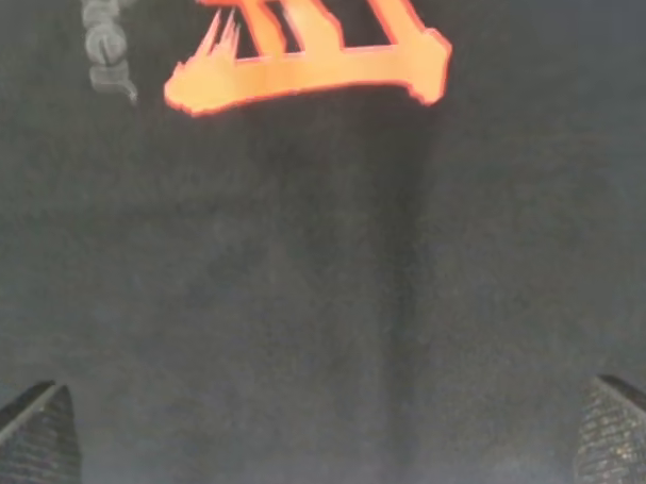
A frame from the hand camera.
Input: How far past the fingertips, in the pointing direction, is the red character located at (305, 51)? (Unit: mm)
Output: 51 millimeters
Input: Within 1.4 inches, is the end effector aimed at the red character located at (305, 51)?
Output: no
